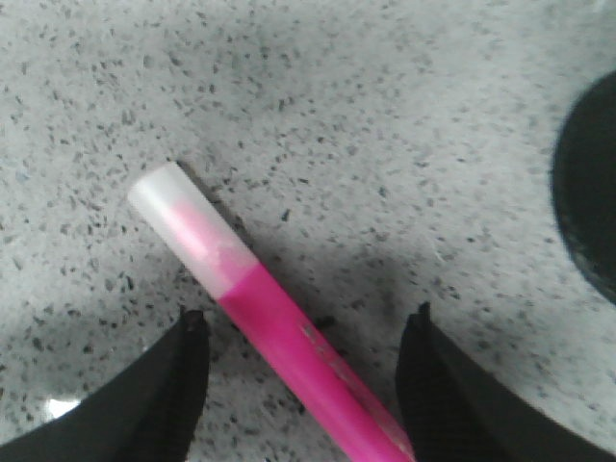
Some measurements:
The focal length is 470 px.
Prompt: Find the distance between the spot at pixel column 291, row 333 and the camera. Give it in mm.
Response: In this image, the depth of the spot at pixel column 291, row 333 is roughly 119 millimeters.

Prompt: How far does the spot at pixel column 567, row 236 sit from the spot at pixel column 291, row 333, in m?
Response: The distance separating the spot at pixel column 291, row 333 and the spot at pixel column 567, row 236 is roughly 0.087 meters.

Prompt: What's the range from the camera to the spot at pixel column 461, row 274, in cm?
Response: From the viewpoint of this photo, the spot at pixel column 461, row 274 is 13.9 centimeters away.

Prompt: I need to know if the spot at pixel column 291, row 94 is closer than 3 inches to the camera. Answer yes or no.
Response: no

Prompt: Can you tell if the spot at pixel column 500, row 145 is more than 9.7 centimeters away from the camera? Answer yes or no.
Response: yes

